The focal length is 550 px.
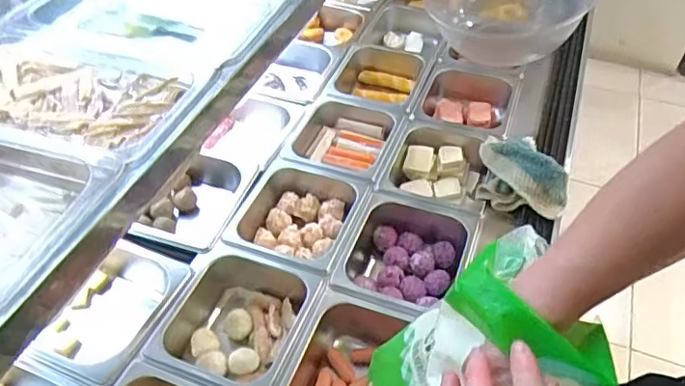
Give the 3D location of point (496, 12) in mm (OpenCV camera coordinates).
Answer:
(336, -395, 1194)

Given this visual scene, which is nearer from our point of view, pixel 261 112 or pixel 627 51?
pixel 261 112

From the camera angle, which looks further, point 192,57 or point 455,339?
point 192,57

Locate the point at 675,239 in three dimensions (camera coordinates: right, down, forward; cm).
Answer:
(20.4, 2.9, 33.5)

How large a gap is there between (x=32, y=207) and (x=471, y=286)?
1.383 feet

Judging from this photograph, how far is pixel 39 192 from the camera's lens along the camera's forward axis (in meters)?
0.532

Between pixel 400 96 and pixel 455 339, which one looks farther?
pixel 400 96

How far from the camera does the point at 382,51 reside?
3.437ft

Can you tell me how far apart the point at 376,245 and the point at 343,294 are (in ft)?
0.462

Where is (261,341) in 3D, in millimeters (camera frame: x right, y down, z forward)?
(-101, 186, 688)

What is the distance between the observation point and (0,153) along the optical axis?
1.714 ft

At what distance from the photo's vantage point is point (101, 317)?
724 mm

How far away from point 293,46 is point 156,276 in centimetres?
54.6

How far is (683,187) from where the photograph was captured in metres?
0.324

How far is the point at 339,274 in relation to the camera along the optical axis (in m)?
0.703

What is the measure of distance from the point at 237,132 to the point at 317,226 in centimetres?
27.3

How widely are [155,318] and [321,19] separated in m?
0.779

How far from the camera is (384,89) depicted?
106.1 cm

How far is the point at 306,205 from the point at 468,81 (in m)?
0.400

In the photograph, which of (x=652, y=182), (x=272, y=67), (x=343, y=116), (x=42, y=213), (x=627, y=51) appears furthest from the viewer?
(x=627, y=51)

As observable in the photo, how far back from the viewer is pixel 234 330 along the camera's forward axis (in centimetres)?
69.1

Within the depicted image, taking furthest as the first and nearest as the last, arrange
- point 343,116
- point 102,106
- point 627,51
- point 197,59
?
point 627,51 > point 343,116 > point 197,59 > point 102,106

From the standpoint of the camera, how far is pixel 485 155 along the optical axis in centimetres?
81.4
